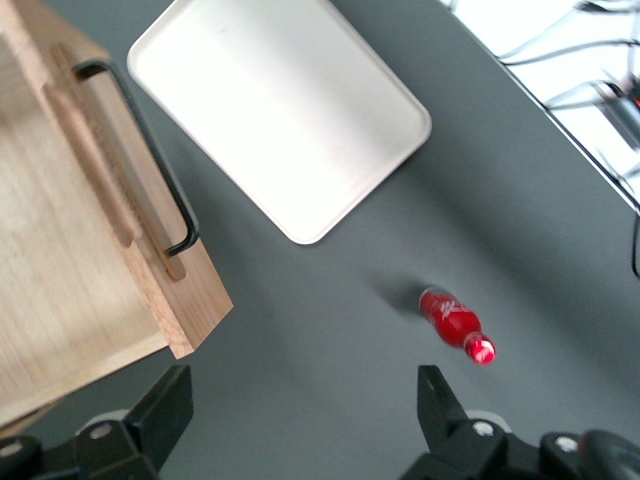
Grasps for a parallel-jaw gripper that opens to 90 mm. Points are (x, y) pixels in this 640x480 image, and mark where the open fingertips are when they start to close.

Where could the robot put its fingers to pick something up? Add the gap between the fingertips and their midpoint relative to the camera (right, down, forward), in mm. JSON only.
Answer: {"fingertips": [[457, 357], [489, 326]], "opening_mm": 50, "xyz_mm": [169, 116, 436]}

